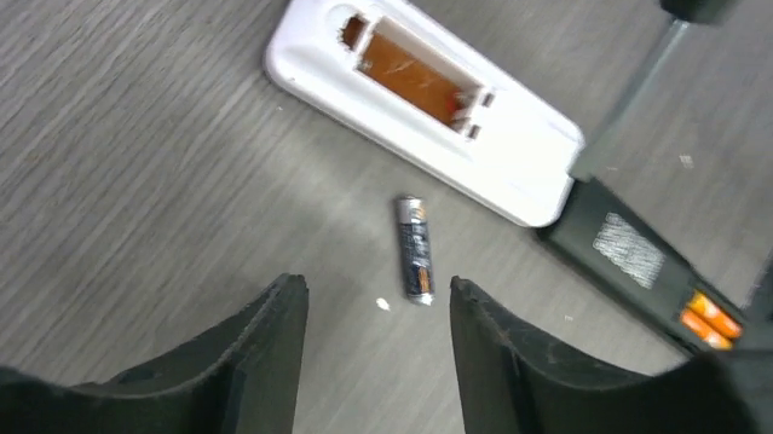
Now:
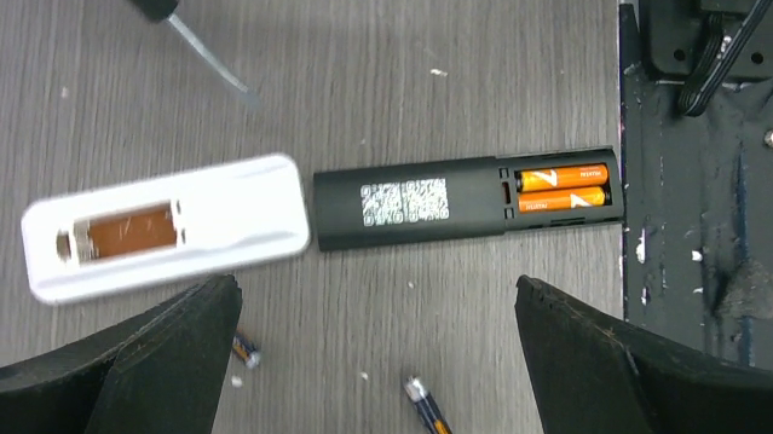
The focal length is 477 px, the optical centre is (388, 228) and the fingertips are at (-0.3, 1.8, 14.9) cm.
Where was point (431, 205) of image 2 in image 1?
[644, 269]
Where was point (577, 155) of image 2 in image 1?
[730, 305]
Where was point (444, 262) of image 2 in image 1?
[600, 317]
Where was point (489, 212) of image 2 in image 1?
[668, 306]
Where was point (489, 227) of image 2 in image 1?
[658, 317]
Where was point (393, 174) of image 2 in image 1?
[635, 221]
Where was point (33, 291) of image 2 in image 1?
[272, 50]
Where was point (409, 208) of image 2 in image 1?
[630, 259]
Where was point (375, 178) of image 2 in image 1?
[623, 213]
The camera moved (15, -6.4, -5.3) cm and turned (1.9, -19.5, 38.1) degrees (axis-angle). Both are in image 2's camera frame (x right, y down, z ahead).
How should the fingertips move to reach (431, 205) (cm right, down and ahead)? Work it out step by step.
In image 1: (644, 269)
Lens distortion: small
With the camera's turn undone = (644, 269) rotated by (-1.9, 19.5, -38.1) degrees = (861, 19)
Shift in x = 861 - 431 = 430 px
Pixels from centre = 861 - 388 = 473 px
Depth = (focal length * move right - pixels from centre * move ahead) / shift = (477 * 15 - 473 * (-5.3)) / 430 = (7155 - (-2506.9)) / 430 = 9661.9 / 430 = 22.5 cm
Right of the camera = (x - centre x) * depth / focal length = (431 - 388) * 22.5 / 477 = 2.0 cm
Down from the camera = (y - centre y) * depth / focal length = (205 - 228) * 22.5 / 477 = -1.1 cm
From the fingertips = (right, down, depth) - fingertips = (2.0, -1.1, 22.5) - (-0.3, 1.8, 14.9) = (2.3, -2.9, 7.6) cm
Between the fingers? no
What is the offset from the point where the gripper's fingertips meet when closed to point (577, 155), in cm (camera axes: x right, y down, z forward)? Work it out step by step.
In image 1: (730, 305)
Lens distortion: small
With the camera's turn undone = (730, 305) rotated by (-1.9, 19.5, -38.1) degrees = (1024, -34)
Shift in x = 1024 - 577 = 447 px
Pixels from centre = 1024 - 388 = 636 px
Depth = (focal length * move right - pixels from centre * move ahead) / shift = (477 * 15 - 636 * (-5.3)) / 447 = (7155 - (-3370.8)) / 447 = 10525.8 / 447 = 23.5 cm
Right of the camera = (x - centre x) * depth / focal length = (577 - 388) * 23.5 / 477 = 9.3 cm
Down from the camera = (y - centre y) * depth / focal length = (155 - 228) * 23.5 / 477 = -3.6 cm
From the fingertips = (right, down, depth) - fingertips = (9.3, -3.6, 23.5) - (-0.3, 1.8, 14.9) = (9.6, -5.4, 8.6) cm
Between the fingers? no
